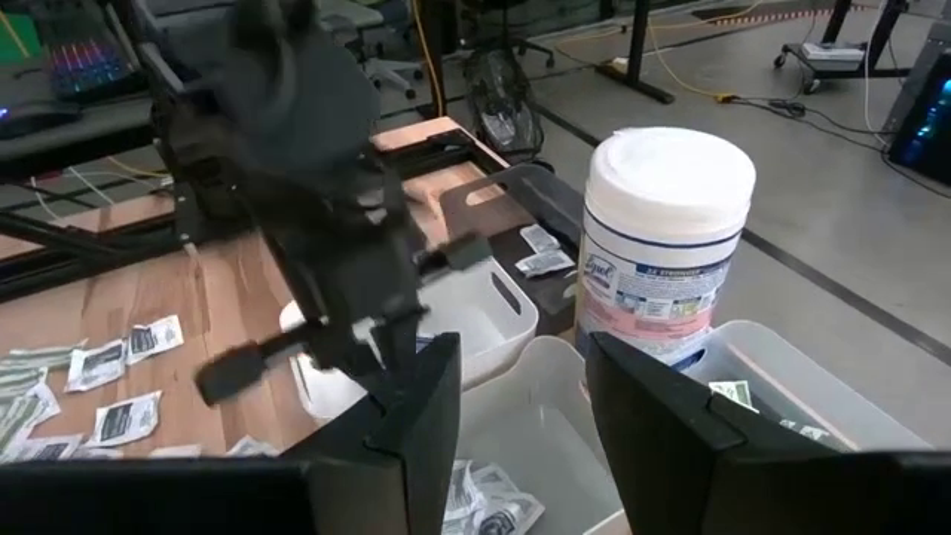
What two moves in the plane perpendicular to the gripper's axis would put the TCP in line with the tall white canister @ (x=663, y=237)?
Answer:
Right: 3.9 in; down: 1.2 in
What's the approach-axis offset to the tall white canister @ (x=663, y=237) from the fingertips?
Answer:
Around 7.4 in
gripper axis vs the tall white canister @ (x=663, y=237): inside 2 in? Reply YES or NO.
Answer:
NO
